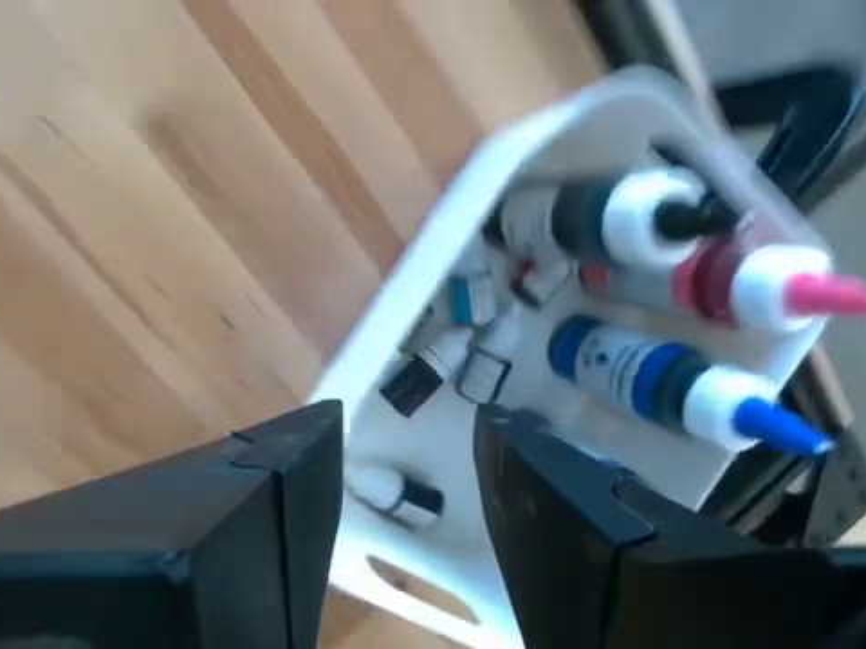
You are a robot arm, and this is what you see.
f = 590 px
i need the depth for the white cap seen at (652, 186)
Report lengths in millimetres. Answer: 193 mm
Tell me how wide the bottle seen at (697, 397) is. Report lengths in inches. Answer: 1.1 in
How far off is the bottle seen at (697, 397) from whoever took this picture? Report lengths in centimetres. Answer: 20.4 cm
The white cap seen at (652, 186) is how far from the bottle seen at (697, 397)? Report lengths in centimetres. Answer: 7.5 cm
